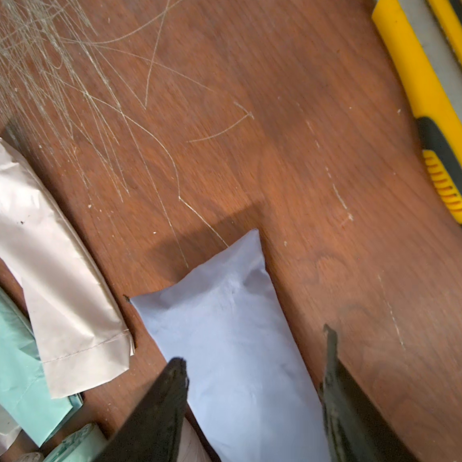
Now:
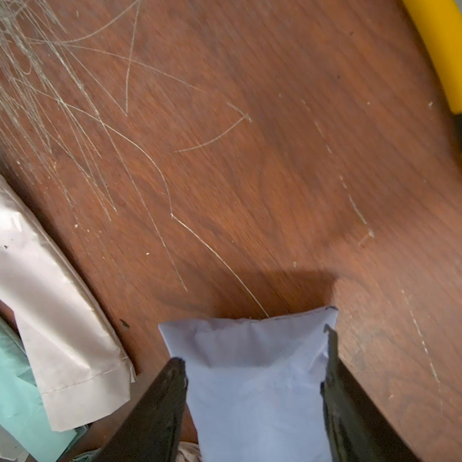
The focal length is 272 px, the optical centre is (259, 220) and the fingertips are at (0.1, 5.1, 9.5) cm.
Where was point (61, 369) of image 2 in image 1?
[65, 338]
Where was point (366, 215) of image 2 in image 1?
[346, 201]
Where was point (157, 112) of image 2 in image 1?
[173, 107]
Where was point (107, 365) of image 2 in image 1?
[109, 335]
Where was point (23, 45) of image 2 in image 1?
[56, 43]
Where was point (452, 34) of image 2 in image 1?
[413, 57]
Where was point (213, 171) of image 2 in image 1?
[218, 160]
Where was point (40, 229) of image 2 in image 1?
[56, 207]
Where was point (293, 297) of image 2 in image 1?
[283, 273]
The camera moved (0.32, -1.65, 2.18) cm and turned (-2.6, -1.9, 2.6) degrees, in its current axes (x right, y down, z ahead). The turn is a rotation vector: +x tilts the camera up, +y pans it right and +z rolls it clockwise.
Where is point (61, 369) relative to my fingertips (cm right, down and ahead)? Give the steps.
Same point in image 1: (65, 338)
Lens distortion: small
Corrected for the turn = (65, 338) rotated by (2.6, 1.9, -2.6) degrees = (87, 329)
Shift in y = 329 - 369 = -40 px
Pixels from centre = 329 - 220 = 109 px
Depth = (focal length × move down - pixels from centre × move ahead) / shift = (272 × (-1.65) - 109 × 2.18) / (-40) = (-448.8 - 237.62) / (-40) = -686.42 / (-40) = 17.2 cm
Right of the camera ≈ -12.6 cm
Down from the camera ≈ 8.8 cm
Offset = (right, down, depth) - fingertips = (-12.6, 8.8, 17.2) - (0.1, 5.1, 9.5) = (-12.7, 3.7, 7.7) cm
Would closing now pinch that exact spot? no
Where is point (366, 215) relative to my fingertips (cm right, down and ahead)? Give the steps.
Same point in image 1: (346, 201)
Lens distortion: small
Corrected for the turn = (346, 201) rotated by (2.6, 1.9, -2.6) degrees = (355, 184)
Shift in y = 184 - 215 = -31 px
Pixels from centre = 184 - 220 = -36 px
Depth = (focal length × move down - pixels from centre × move ahead) / shift = (272 × (-1.65) - (-36) × 2.18) / (-31) = (-448.8 - (-78.48)) / (-31) = -370.32 / (-31) = 11.9 cm
Right of the camera = (x - centre x) × depth / focal length = (366 - 259) × 11.9 / 272 = 4.7 cm
Down from the camera = (y - centre y) × depth / focal length = (215 - 220) × 11.9 / 272 = -0.2 cm
Offset = (right, down, depth) - fingertips = (4.7, -0.2, 11.9) - (0.1, 5.1, 9.5) = (4.6, -5.3, 2.4) cm
Would closing now pinch that exact spot? no
